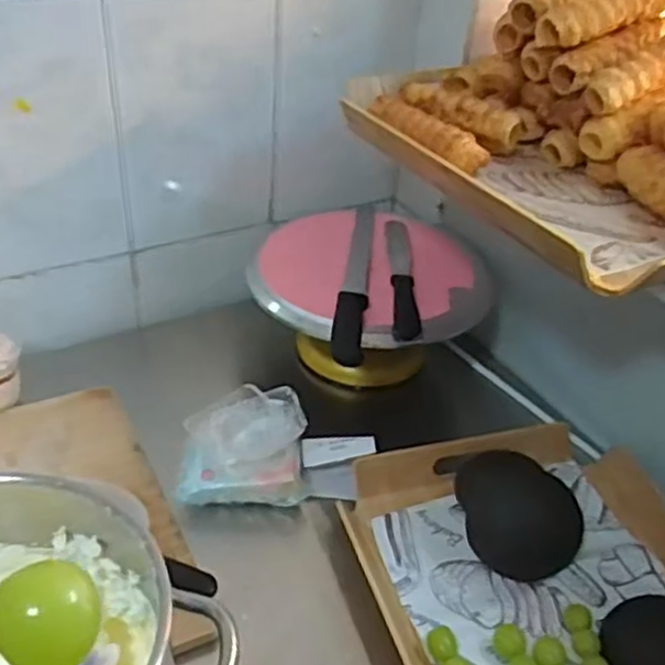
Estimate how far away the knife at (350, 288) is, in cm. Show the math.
Edge pixels: (361, 207), (344, 366)
Actual span parallel to the image plane ≈ 18.9 cm
Apparent span = sqrt((361 - 344)^2 + (366 - 207)^2) = 160 px
Focal length ≈ 770 px
Distance = focal length * actual span / apparent span = 770 * 18.9 / 160 = 91.0 cm
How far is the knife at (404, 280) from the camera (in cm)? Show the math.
Edge pixels: (398, 219), (408, 342)
Actual span parallel to the image plane ≈ 14.8 cm
Apparent span = sqrt((408 - 398)^2 + (342 - 219)^2) = 123 px
Distance = focal length * actual span / apparent span = 770 * 14.8 / 123 = 92.7 cm
